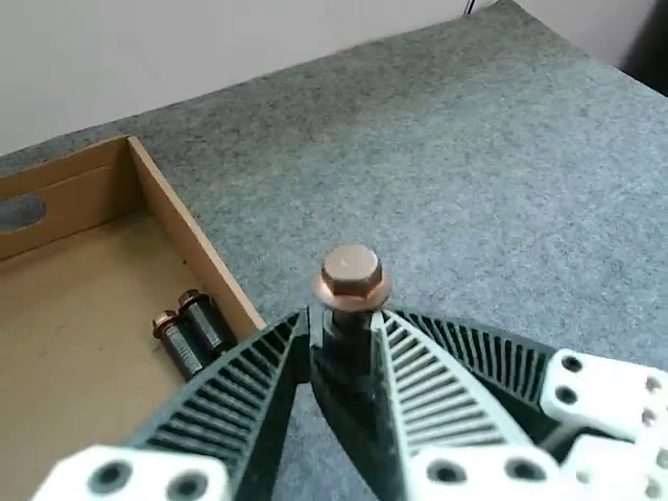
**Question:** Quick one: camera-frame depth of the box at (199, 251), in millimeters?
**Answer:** 271 millimeters.

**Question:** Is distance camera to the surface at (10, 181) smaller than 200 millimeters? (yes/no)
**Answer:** No.

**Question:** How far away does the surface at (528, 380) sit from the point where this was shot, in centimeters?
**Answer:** 12.5 centimeters.

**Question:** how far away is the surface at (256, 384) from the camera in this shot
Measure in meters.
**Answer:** 0.100 meters.

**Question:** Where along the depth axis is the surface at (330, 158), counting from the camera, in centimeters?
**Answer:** 41.0 centimeters.

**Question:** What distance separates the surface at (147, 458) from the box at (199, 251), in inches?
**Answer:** 8.2 inches.

